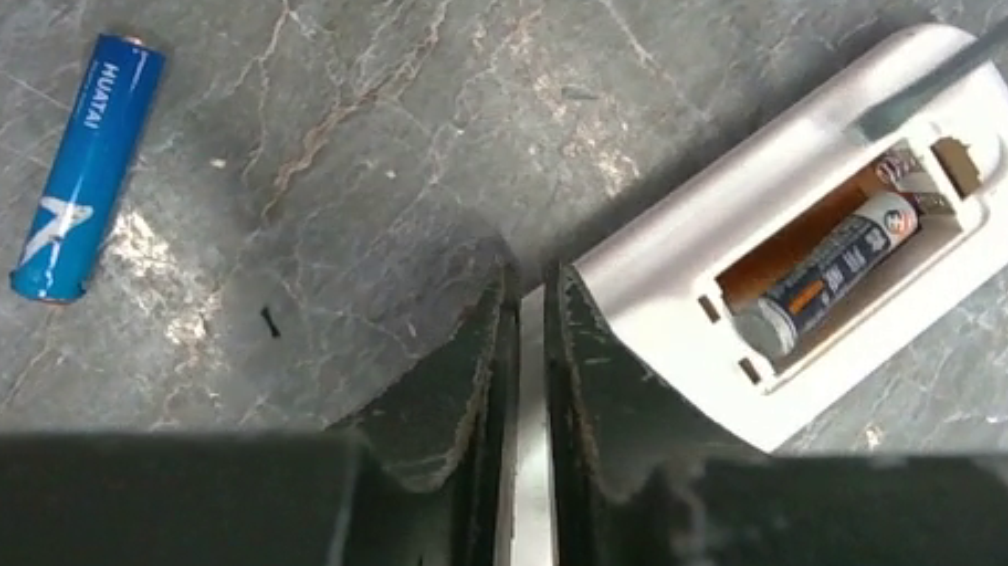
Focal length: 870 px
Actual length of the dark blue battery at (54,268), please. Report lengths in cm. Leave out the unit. 4.3
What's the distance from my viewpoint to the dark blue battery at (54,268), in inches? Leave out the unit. 5.2
